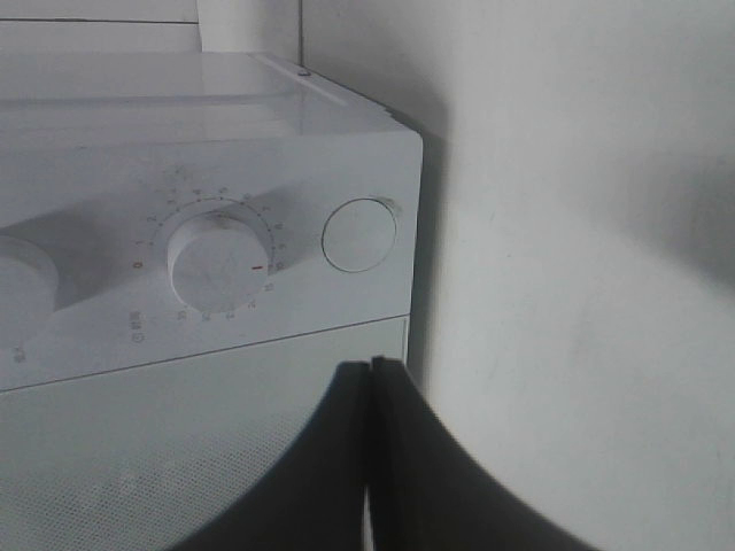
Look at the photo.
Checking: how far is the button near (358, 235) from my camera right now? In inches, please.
10.0
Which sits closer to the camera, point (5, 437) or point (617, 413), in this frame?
point (617, 413)
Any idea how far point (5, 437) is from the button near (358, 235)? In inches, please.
6.5
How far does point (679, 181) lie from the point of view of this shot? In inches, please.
6.0
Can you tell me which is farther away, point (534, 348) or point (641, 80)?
point (534, 348)
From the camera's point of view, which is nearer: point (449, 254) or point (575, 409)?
point (575, 409)
